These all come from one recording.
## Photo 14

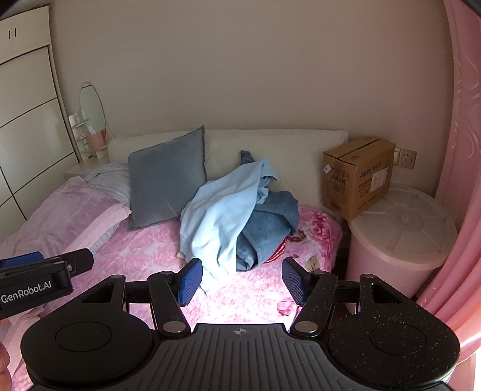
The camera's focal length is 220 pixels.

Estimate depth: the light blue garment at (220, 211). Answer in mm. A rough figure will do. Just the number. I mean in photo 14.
741
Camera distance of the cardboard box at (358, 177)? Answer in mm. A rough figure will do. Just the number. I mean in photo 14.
672
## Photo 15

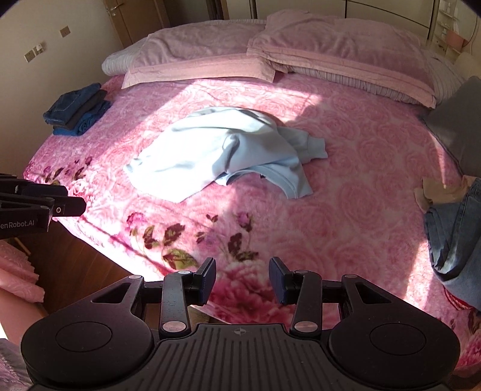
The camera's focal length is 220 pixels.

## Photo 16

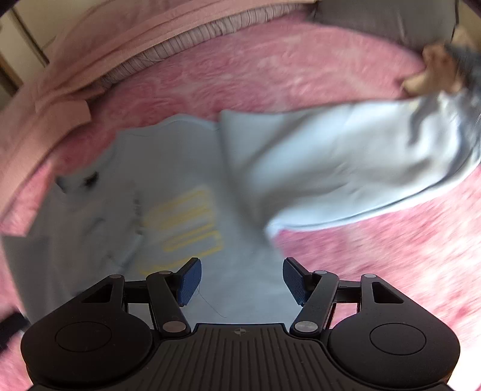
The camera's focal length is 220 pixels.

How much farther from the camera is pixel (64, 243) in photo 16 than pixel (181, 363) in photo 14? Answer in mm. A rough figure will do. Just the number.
242
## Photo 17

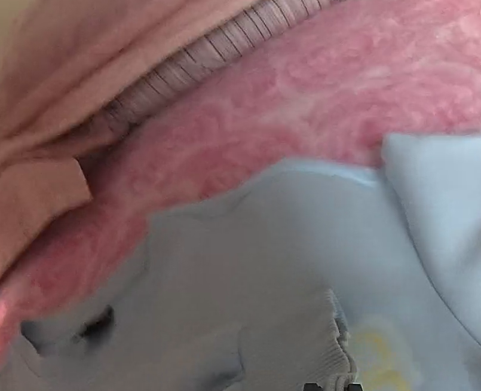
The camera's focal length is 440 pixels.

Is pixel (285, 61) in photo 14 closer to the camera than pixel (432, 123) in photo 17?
No
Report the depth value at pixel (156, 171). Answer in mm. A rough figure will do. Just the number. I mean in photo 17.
453
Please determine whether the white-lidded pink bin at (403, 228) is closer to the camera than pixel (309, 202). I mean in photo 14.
Yes
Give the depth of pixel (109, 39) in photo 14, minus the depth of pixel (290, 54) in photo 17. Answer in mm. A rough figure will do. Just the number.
579
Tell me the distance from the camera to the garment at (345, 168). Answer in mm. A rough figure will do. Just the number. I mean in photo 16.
240
